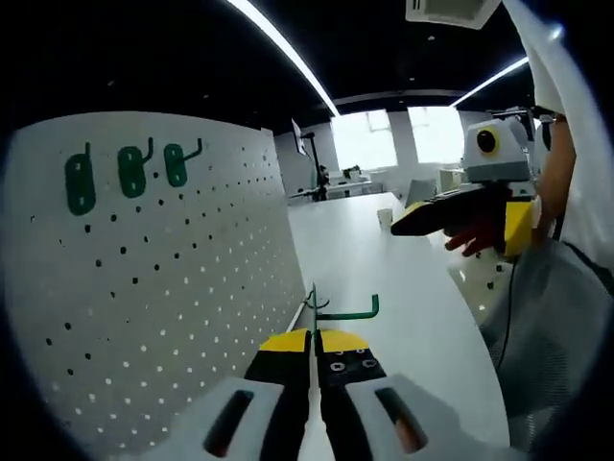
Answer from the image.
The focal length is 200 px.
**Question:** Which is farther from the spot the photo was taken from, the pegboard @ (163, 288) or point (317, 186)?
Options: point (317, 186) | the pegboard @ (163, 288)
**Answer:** point (317, 186)

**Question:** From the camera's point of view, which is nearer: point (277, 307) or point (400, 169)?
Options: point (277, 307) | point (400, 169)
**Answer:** point (277, 307)

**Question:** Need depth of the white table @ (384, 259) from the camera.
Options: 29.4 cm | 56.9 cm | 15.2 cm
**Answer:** 56.9 cm

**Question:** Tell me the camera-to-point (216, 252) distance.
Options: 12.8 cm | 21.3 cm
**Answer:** 21.3 cm

